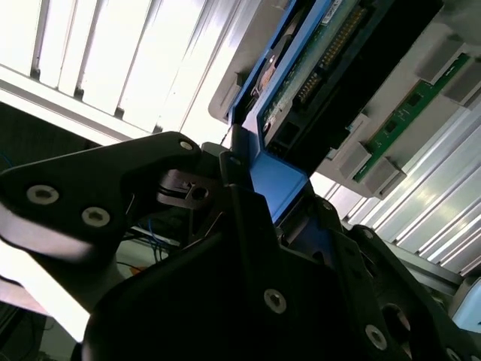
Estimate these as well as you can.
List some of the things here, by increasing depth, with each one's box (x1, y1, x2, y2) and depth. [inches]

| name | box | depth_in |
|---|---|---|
| green circuit board | [262, 0, 358, 125] | 4.8 |
| green circuit board | [353, 53, 470, 182] | 10.0 |

